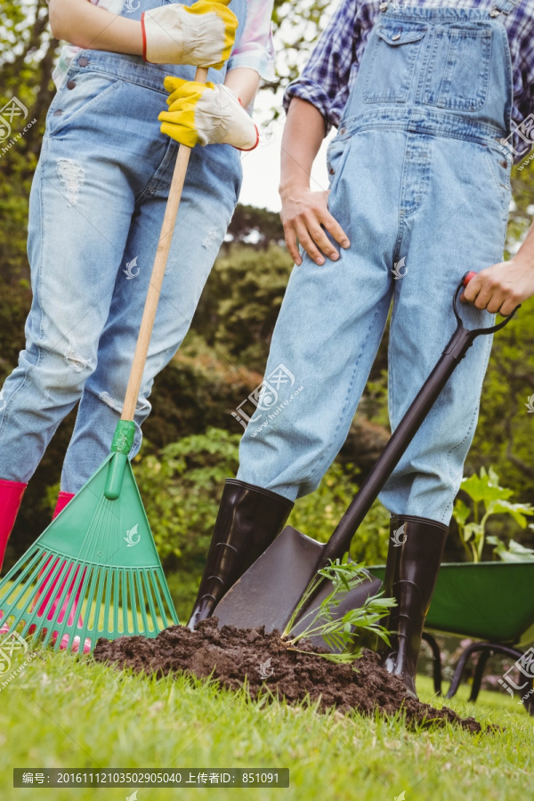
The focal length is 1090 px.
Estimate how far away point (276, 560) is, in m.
2.068
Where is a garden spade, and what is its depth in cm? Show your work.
Location: (311, 555)
Edge pixels: (252, 627), (513, 310)
Size in the image = sqrt((513 - 252)^2 + (627 - 310)^2) = 411 px
Real size ≈ 77.9 cm
Distance = focal length * real size / size in the image = 1090 * 77.9 / 411 = 206.6 cm
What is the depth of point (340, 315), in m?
2.166
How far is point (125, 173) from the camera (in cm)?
219.4
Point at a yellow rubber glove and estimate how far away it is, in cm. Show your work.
Location: (206, 116)
Edge pixels: (167, 100), (258, 135)
Size in the image = sqrt((258 - 167)^2 + (135 - 100)^2) = 97 px
Real size ≈ 19.5 cm
Distance = focal length * real size / size in the image = 1090 * 19.5 / 97 = 219.1 cm
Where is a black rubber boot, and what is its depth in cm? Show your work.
Location: (409, 589)
Edge pixels: (409, 692), (418, 518)
Size in the image = sqrt((418 - 409)^2 + (692 - 518)^2) = 174 px
Real size ≈ 33.1 cm
Distance = focal length * real size / size in the image = 1090 * 33.1 / 174 = 207.4 cm
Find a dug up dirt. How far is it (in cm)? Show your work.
Location: (275, 671)
Edge pixels: (101, 639), (492, 728)
Size in the image = sqrt((492 - 101)^2 + (728 - 639)^2) = 401 px
Real size ≈ 67.5 cm
Distance = focal length * real size / size in the image = 1090 * 67.5 / 401 = 183.5 cm
